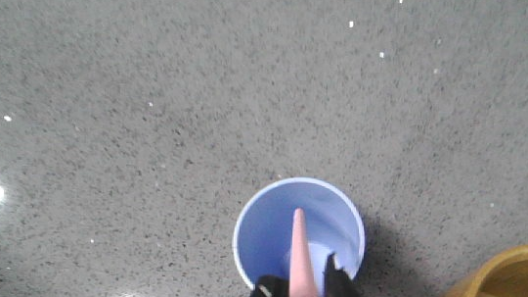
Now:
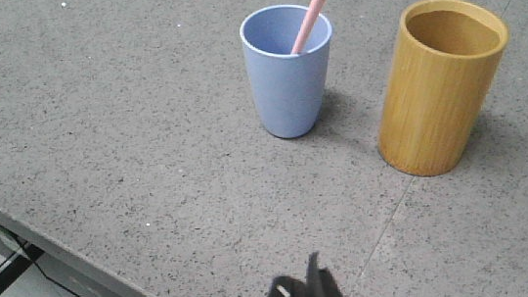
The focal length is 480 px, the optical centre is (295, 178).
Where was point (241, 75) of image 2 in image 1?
[258, 179]
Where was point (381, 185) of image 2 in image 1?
out of view
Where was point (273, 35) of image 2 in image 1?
[289, 203]
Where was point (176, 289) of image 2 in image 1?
out of view
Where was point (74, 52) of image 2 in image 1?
[58, 117]
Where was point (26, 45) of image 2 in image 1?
[4, 99]
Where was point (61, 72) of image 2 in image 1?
[41, 152]
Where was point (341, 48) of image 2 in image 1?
[398, 135]
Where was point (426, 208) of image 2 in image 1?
out of view
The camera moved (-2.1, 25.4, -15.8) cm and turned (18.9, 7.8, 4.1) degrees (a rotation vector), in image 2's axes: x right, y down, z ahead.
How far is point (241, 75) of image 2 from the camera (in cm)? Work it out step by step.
In image 1: (258, 179)
Lens distortion: small
With the camera's turn undone = (258, 179) rotated by (-18.9, -7.8, -4.1) degrees = (193, 351)
Shift in y = 351 - 75 = 276 px
Pixels from centre = 351 - 178 = 173 px
Depth = (focal length * move down - pixels from centre * move ahead) / shift = (480 * 25.4 - 173 * (-15.8)) / 276 = (12192 - (-2733.4)) / 276 = 14925.4 / 276 = 54.1 cm
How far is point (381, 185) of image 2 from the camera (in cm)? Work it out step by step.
In image 1: out of view, so can't triangulate
Depth by eye ~ 43.6 cm
